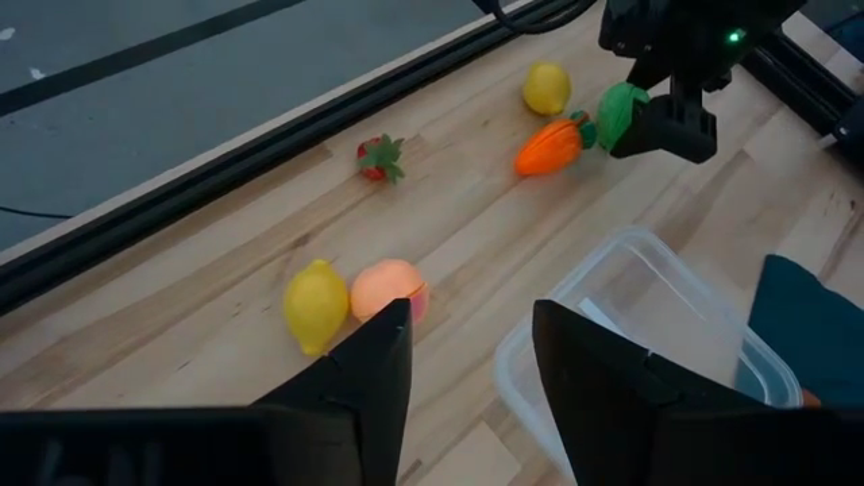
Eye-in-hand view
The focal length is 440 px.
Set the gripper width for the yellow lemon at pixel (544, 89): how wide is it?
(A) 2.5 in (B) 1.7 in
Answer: B
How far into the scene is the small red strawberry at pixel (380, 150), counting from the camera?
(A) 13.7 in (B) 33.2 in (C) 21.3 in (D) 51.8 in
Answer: A
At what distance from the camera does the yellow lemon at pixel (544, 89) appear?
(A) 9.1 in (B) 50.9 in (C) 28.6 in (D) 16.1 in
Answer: D
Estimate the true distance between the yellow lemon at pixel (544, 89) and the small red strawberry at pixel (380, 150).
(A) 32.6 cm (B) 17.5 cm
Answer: B
